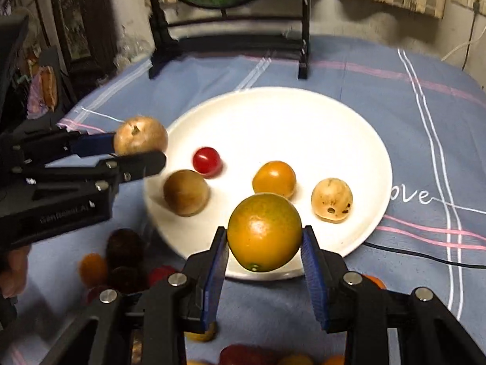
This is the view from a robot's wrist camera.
Q1. In pixel coordinates, is x of the small red fruit at x=207, y=161 minus x of the pale spotted fruit at x=332, y=199 negative or positive?
A1. negative

Q2. Would the left-right distance between the small orange fruit at x=274, y=179 and the brown fruit at x=185, y=192 start shrinking if the small orange fruit at x=274, y=179 rolled toward the right of the picture?
A2. no

Q3. If the small red fruit at x=207, y=161 and the pale spotted fruit at x=332, y=199 swapped places, which one would move rightward in the picture, the pale spotted fruit at x=332, y=199 or the small red fruit at x=207, y=161?
A3. the small red fruit

